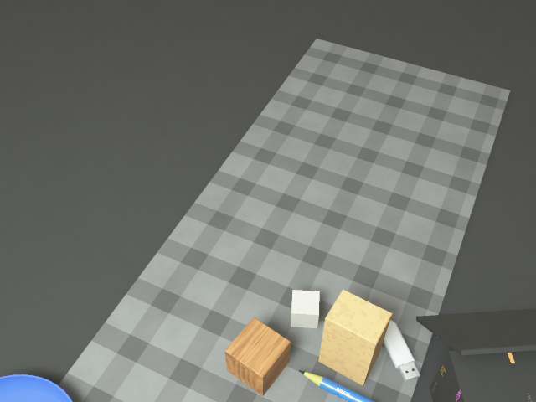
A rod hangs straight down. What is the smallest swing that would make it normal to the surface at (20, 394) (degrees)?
0
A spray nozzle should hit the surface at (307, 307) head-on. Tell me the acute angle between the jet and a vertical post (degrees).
0
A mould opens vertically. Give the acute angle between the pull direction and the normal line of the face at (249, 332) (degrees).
0
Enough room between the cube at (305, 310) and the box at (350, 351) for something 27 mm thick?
No.
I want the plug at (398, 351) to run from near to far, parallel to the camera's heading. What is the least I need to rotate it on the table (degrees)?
18
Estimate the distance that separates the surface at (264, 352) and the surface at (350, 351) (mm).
62
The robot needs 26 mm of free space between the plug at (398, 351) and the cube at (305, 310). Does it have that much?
Yes.
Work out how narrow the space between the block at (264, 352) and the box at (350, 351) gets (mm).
23
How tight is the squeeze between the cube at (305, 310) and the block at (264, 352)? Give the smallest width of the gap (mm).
26
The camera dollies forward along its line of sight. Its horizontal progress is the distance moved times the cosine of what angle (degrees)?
49
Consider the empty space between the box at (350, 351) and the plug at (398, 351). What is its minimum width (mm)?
9
